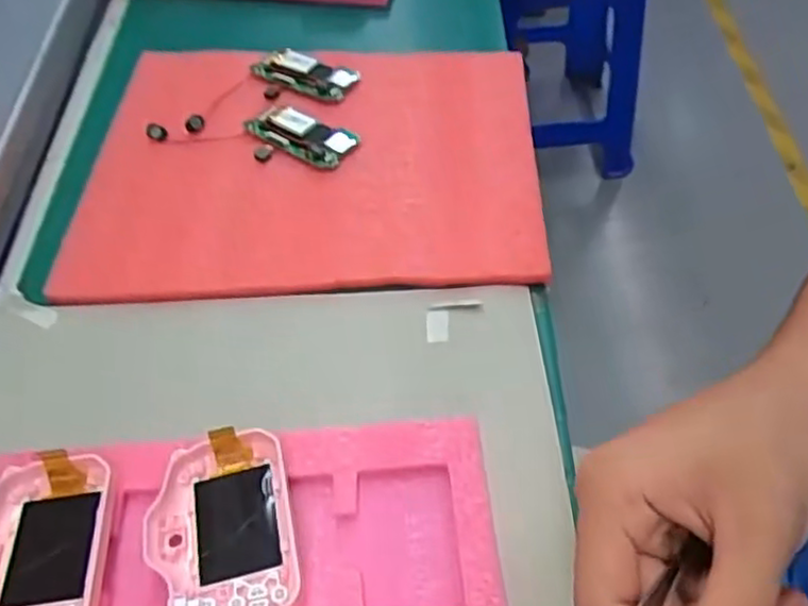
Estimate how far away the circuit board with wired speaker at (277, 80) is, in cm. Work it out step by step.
Edges: (187, 118), (360, 81)
True size ~ 12.3 cm
Size in the image = sqrt((360 - 187)**2 + (118 - 81)**2) = 177 px
Focal length ~ 750 px
Distance from the camera = focal length * true size / size in the image = 750 * 12.3 / 177 = 52.1 cm
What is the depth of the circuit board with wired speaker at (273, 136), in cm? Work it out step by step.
Edges: (147, 124), (353, 151)
True size ~ 13.8 cm
Size in the image = sqrt((353 - 147)**2 + (151 - 124)**2) = 208 px
Distance from the camera = focal length * true size / size in the image = 750 * 13.8 / 208 = 49.8 cm
